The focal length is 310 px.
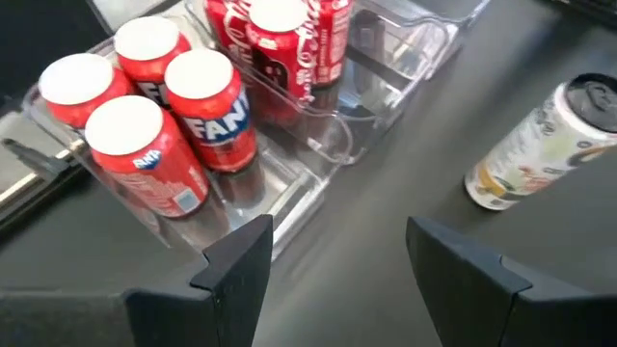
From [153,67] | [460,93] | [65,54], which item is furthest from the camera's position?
[65,54]

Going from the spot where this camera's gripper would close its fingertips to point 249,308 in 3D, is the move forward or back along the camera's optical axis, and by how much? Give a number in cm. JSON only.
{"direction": "back", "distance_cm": 2.9}

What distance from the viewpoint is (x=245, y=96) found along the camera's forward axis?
28.7cm

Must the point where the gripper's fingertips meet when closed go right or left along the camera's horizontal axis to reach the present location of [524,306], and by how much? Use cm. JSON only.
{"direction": "right", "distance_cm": 2.8}

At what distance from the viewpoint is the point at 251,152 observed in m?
0.352

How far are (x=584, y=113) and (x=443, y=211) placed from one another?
0.537ft

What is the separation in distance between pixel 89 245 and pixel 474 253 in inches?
14.82

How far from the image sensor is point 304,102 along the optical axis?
1.255 ft

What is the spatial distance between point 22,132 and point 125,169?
0.848ft

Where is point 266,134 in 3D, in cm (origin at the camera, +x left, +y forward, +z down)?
(5.6, 39.1, -5.3)

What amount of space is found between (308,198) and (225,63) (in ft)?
0.542

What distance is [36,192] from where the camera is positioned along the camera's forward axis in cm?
33.1

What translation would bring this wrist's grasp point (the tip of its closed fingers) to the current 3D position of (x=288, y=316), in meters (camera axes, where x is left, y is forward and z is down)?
(0.032, 0.191, 0.116)

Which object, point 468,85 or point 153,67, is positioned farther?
point 468,85

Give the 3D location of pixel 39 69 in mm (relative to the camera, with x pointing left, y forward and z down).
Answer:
(1217, 1380, -477)

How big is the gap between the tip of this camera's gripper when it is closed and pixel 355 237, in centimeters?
23.6

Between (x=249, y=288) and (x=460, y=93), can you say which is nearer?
(x=249, y=288)

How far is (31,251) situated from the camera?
1.055 feet

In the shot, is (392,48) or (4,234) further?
(392,48)

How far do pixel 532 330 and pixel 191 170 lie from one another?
11.03 inches

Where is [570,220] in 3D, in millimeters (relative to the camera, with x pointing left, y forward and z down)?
(-295, 352, 50)

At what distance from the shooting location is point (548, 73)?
455mm

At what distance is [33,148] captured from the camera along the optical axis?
336 mm

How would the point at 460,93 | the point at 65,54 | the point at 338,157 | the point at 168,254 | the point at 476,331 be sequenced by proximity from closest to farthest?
the point at 476,331 < the point at 168,254 < the point at 338,157 < the point at 460,93 < the point at 65,54

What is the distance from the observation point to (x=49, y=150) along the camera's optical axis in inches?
14.24

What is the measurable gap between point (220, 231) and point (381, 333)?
19.2 centimetres

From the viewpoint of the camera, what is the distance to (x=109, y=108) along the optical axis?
243 millimetres
